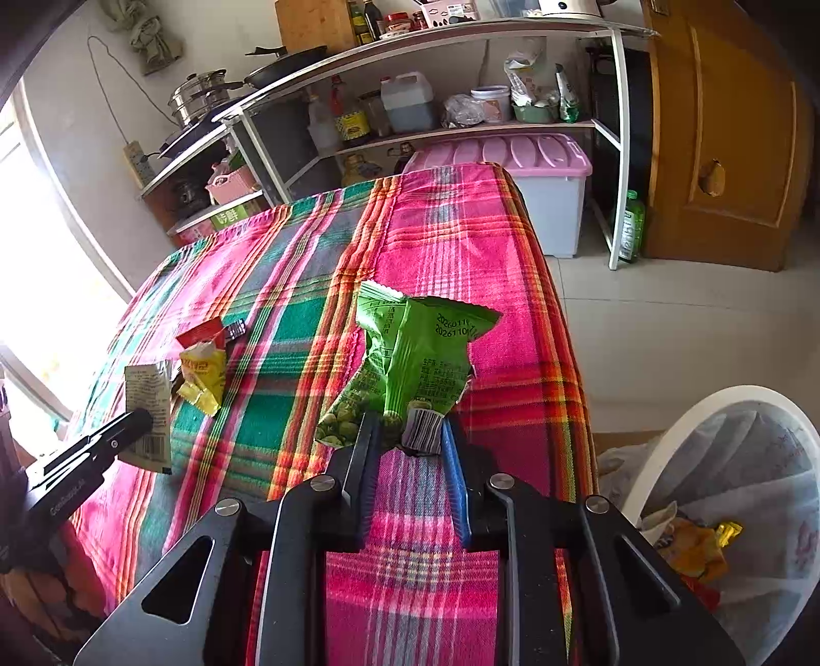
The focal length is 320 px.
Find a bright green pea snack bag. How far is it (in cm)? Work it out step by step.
Pixel: (414, 371)
Edges: (385, 443), (431, 296)
Apparent size = √((431 - 385)² + (443 - 296)²) = 154 px
Real size ≈ 6.0 cm
Distance from the camera = focal length × real size / apparent size = 320 × 6.0 / 154 = 12.5 cm
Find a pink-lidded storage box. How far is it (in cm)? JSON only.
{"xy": [548, 167], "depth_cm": 66.3}
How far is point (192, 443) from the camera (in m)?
0.166
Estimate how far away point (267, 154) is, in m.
0.778
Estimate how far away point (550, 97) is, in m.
0.665
